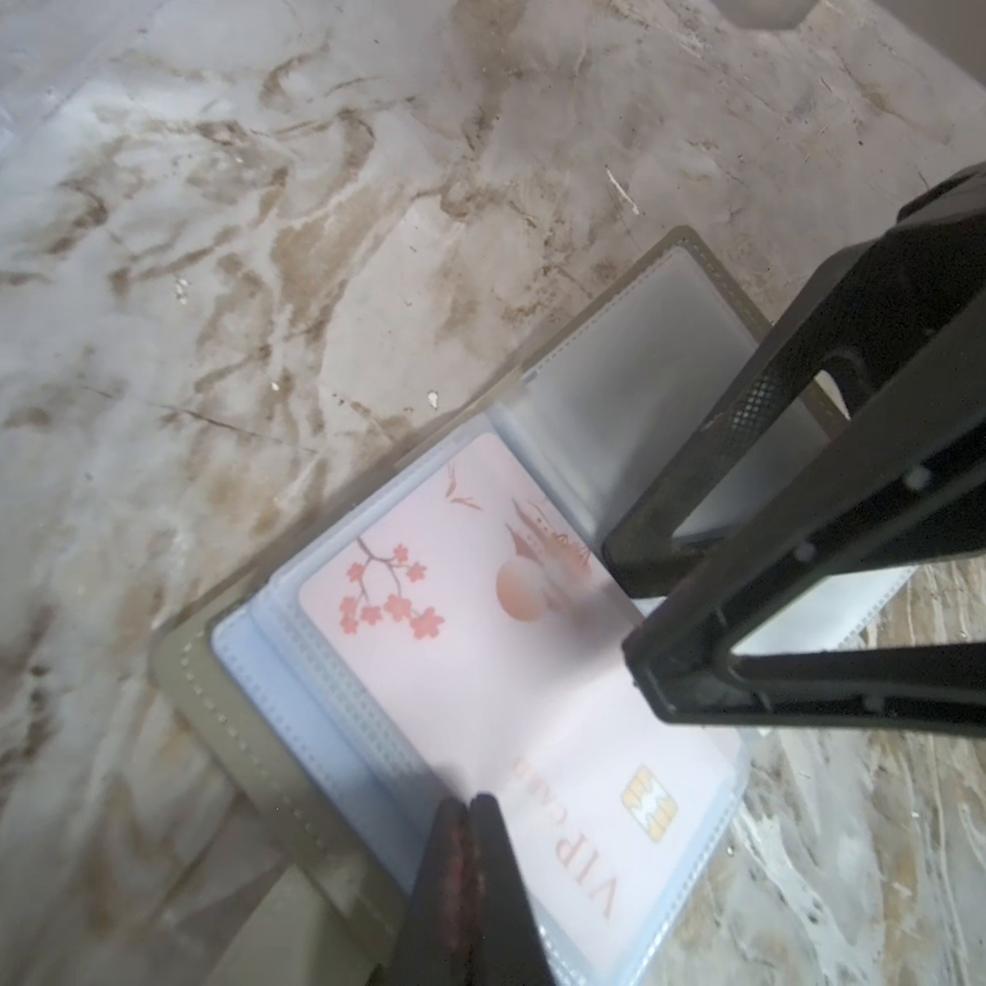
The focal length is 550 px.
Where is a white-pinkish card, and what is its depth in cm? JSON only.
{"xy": [468, 607], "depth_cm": 11.3}
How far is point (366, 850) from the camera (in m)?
0.096
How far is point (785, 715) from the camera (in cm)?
8.5
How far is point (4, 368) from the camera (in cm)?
10.1
